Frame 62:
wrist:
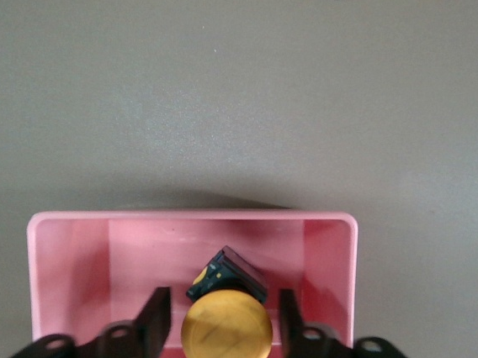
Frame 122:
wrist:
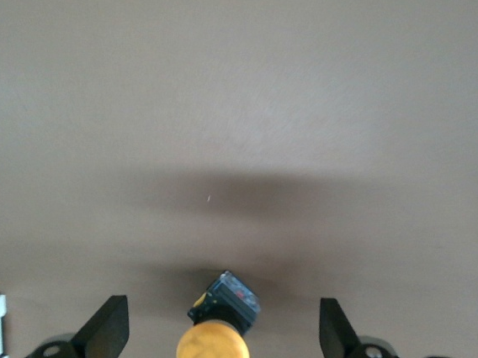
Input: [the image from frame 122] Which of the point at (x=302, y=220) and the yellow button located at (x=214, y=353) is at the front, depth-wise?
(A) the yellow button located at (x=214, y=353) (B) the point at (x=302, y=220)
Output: A
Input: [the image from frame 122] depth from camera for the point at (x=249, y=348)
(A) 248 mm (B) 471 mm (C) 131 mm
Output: A
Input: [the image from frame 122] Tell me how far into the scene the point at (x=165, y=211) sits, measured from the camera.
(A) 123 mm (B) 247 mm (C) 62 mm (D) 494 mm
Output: B
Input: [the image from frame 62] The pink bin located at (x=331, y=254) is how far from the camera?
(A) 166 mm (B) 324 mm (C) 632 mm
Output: A
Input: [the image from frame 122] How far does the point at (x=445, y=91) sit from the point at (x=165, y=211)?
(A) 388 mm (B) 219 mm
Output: B
